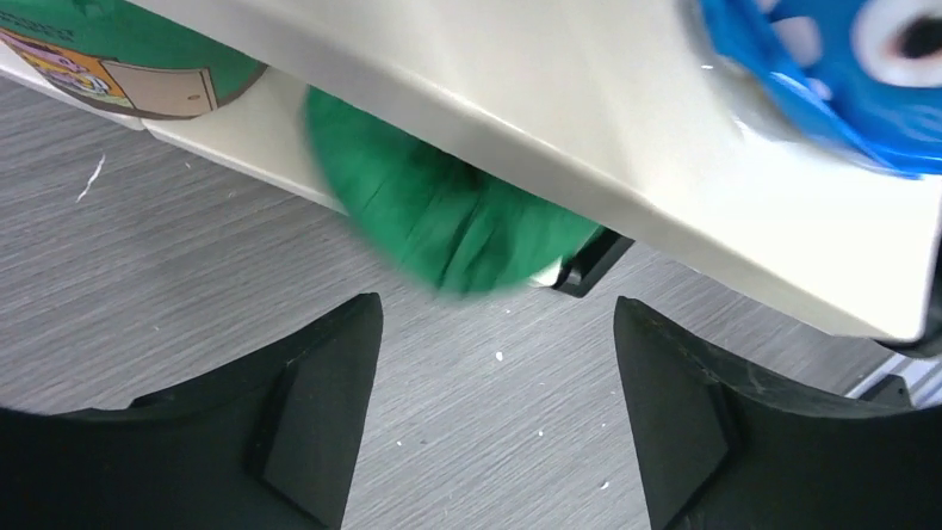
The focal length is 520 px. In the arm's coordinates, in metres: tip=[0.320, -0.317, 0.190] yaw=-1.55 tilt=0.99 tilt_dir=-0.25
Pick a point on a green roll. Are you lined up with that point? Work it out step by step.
Green roll: at (124, 59)
Going straight down, the gripper lands at: (388, 291)
Offset right in the picture ≈ -0.107 m
Offset up in the picture ≈ 0.079 m
Picture right, in the arm's axes = (cos(yaw), sin(yaw)) = (cos(-1.55), sin(-1.55)) = (0.021, -1.000)
Picture up, in the arm's axes = (-sin(yaw), cos(yaw)) = (1.000, 0.021)
Move = offset right · picture right + offset up · picture up = -0.107 · (0.021, -1.000) + 0.079 · (1.000, 0.021) = (0.077, 0.109) m
New position = tip + move = (0.320, -0.317) + (0.077, 0.109) = (0.397, -0.208) m
Length of the move = √(0.077² + 0.109²) = 0.133 m
Lined up (within 0.02 m)? 0.133 ≥ 0.02, so no
